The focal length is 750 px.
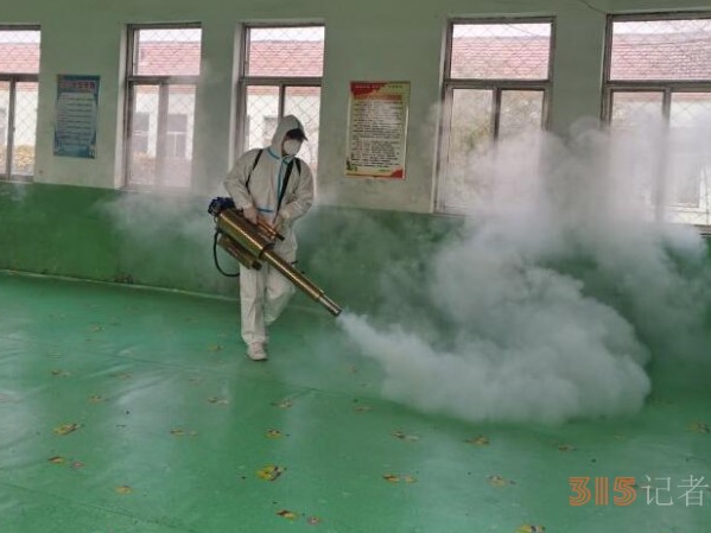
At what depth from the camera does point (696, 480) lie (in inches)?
130

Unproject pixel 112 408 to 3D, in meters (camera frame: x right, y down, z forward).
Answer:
(-1.28, 0.75, 3.97)

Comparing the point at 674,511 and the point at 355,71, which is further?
the point at 355,71

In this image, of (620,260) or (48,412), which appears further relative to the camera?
(620,260)

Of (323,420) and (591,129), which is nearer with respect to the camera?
(323,420)

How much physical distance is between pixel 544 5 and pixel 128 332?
424cm

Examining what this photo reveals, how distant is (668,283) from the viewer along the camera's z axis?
5.64 m

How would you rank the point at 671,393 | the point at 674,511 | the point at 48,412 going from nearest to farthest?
the point at 674,511, the point at 48,412, the point at 671,393

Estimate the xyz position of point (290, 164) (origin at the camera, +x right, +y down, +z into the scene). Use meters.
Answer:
(-0.46, -0.73, 5.30)

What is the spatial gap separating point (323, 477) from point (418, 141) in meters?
3.96

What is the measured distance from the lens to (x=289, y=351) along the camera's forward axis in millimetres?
5532

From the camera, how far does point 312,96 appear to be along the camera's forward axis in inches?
278

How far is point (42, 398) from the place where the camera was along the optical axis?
4.09 metres

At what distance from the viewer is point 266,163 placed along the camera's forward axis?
526 cm

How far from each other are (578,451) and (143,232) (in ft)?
17.8

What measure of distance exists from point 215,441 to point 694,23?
4.78m

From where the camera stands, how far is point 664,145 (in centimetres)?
577

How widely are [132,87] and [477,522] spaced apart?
6371 mm

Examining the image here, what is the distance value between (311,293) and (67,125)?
181 inches

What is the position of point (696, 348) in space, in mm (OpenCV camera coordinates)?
(2561, 615, 5570)

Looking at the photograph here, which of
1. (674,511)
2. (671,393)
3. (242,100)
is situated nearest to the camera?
(674,511)

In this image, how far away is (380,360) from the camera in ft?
17.0

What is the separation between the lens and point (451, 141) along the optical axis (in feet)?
21.4
